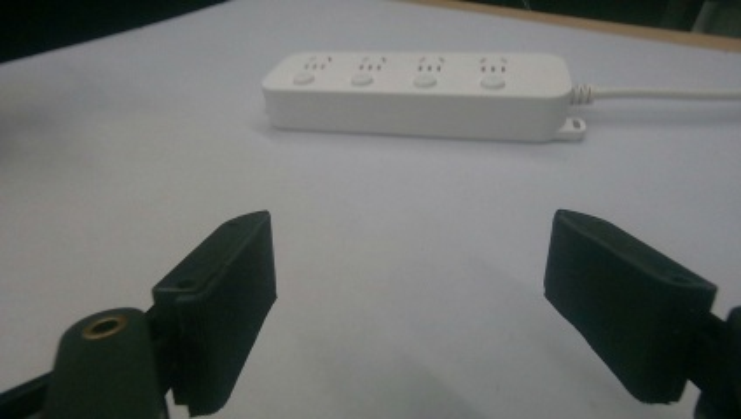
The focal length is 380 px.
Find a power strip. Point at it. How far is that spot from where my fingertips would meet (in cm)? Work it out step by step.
Where the fingertips would meet: at (400, 231), depth ≈ 11.2 cm
Power strip: at (484, 96), depth ≈ 22.4 cm
Forward = object depth − fingertip depth = 22.4 − 11.2 = 11.2 cm
Right of the fingertips ≈ 5.9 cm
Down from the fingertips ≈ -7.3 cm
Distance = √(forward² + right² + down²) = √(11.2² + 5.9² + (-7.3)²) = 14.6 cm
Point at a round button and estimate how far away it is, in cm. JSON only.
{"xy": [425, 81], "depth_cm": 23.9}
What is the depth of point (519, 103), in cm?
22.1
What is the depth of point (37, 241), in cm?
20.5
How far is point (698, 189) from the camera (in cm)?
19.7
